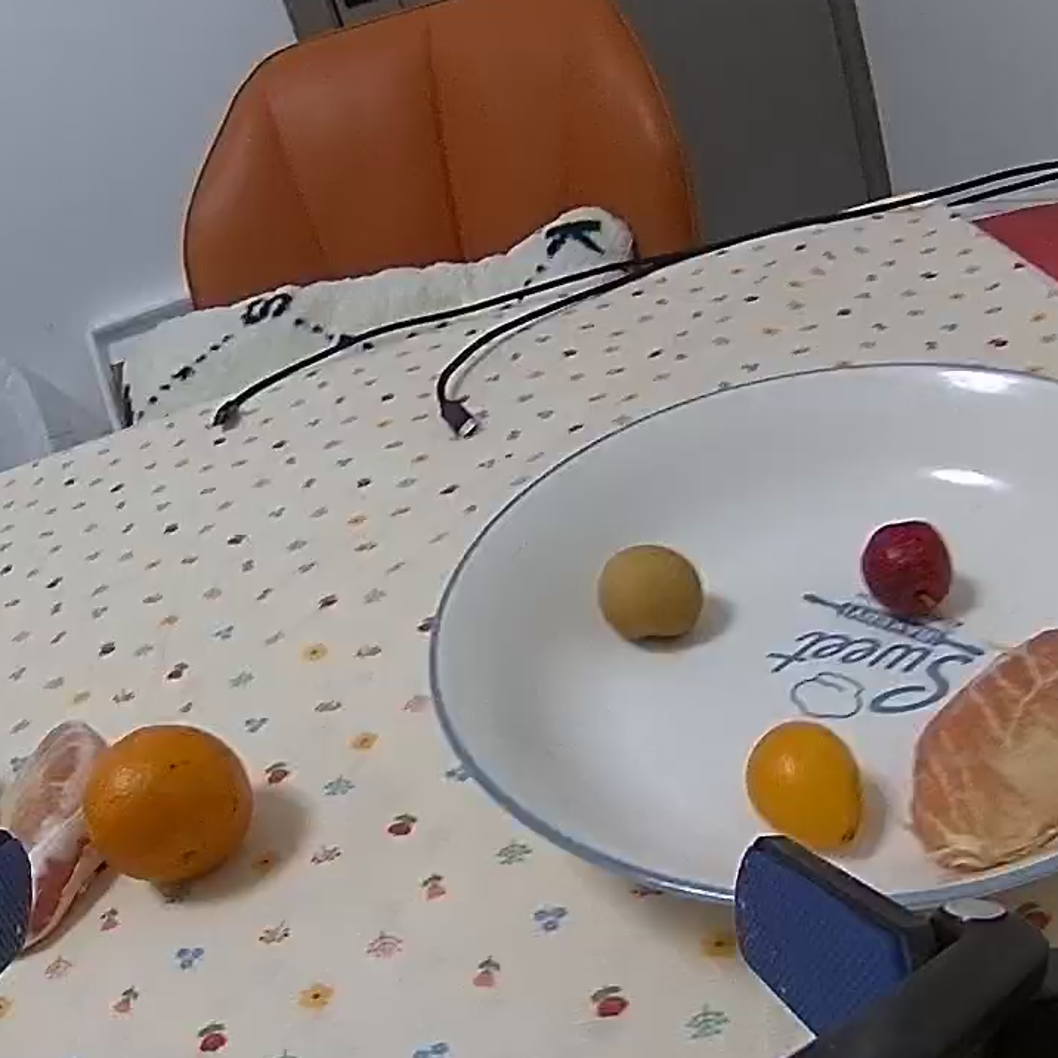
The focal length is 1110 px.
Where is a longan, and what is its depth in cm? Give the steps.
Position in the image: (649, 591)
Edge pixels: (597, 594), (705, 594)
Span in pixels = 705 - 597 = 108 px
Actual span ≈ 2.9 cm
Depth = focal length × actual span / span in pixels = 1110 × 2.9 / 108 = 29.8 cm
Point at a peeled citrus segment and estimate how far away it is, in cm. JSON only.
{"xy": [1038, 746], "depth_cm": 19.1}
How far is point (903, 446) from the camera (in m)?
0.298
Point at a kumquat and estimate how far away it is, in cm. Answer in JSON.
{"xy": [801, 779], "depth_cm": 21.1}
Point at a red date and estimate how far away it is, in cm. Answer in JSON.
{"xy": [909, 563], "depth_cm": 25.2}
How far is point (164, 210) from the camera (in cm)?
171.4
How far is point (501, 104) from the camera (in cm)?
88.1
